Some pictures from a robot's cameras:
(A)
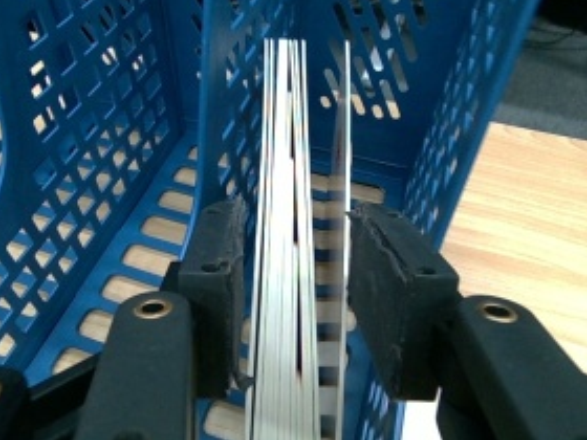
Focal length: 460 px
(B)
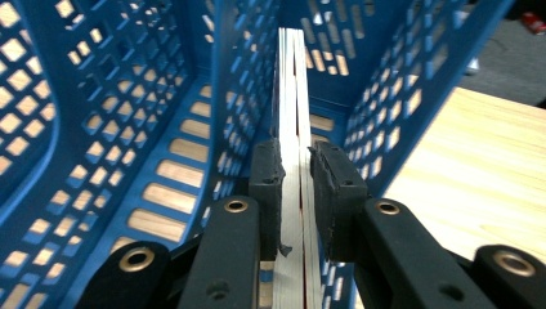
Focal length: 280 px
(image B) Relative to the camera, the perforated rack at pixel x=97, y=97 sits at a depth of 0.16 m.
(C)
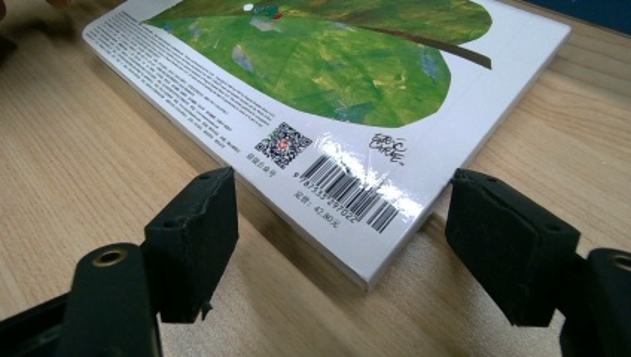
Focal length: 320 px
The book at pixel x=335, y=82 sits 0.11 m from the camera.
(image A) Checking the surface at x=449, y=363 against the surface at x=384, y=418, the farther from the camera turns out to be the surface at x=384, y=418.
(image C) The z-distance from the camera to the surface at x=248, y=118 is 0.11 m.
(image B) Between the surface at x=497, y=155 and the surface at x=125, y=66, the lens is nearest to the surface at x=125, y=66.
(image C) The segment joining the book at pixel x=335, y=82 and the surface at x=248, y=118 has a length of 0.03 m.
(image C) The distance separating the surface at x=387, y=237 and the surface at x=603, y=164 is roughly 0.09 m.
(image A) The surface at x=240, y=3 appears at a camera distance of 0.15 m.
